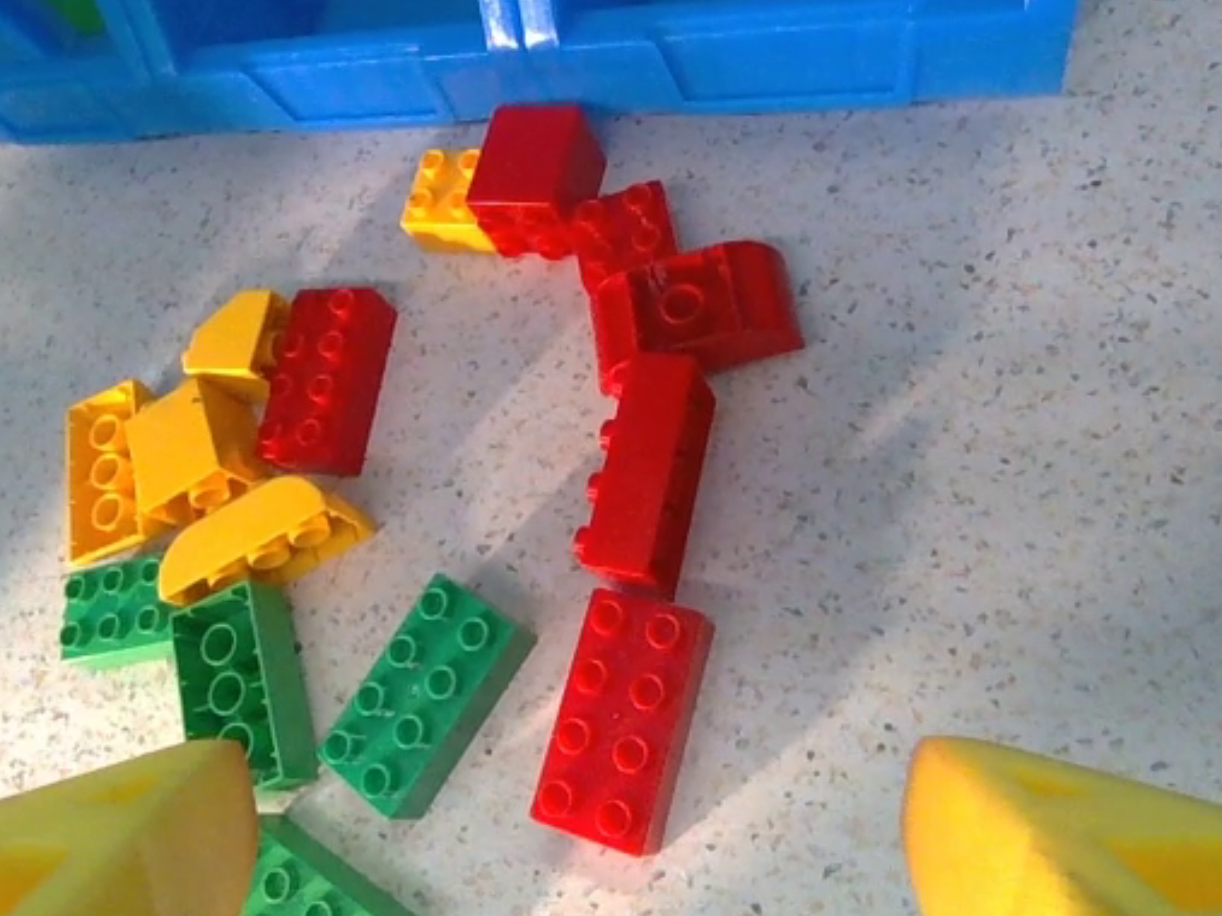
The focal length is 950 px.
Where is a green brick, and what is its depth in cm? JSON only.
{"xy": [439, 680], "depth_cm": 26.5}
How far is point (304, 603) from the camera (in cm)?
31.3
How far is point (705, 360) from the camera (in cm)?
28.1
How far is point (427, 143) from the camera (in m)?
0.369
